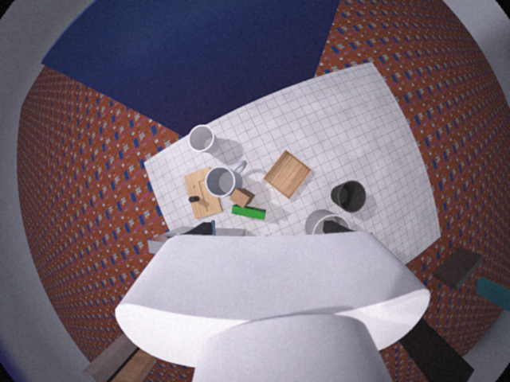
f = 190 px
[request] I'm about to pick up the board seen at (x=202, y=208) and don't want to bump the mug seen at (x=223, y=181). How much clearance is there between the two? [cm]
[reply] 0.9 centimetres.
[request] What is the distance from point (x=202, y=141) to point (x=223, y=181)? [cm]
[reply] 12.2 centimetres.
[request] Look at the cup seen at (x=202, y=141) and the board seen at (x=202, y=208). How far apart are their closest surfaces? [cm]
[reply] 3.6 centimetres.
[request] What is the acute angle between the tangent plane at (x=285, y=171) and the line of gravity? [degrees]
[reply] 90 degrees.
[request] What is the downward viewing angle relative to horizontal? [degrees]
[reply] 84 degrees.
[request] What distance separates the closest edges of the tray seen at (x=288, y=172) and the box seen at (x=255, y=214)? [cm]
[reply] 5.6 centimetres.
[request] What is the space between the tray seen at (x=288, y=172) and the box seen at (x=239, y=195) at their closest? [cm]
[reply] 4.4 centimetres.
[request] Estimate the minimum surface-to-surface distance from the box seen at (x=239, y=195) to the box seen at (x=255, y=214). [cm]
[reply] 0.9 centimetres.
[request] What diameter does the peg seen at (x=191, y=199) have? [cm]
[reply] 1.6 centimetres.
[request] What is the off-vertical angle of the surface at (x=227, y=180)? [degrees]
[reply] 90 degrees.
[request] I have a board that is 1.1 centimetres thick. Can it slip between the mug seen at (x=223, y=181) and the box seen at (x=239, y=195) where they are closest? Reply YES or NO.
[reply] NO.
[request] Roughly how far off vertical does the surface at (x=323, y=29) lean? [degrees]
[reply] 0 degrees.
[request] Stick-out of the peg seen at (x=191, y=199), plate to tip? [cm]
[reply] 3.8 centimetres.
